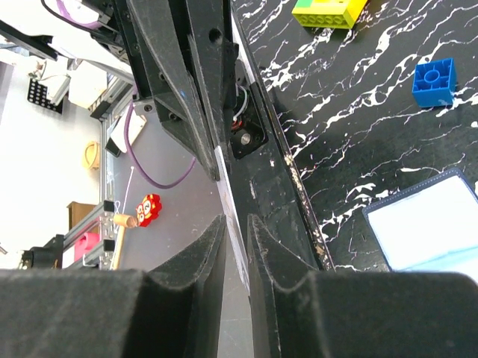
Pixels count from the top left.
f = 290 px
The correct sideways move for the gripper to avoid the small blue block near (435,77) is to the left.
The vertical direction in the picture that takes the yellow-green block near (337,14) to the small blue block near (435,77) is down.
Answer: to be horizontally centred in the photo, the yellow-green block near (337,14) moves left.
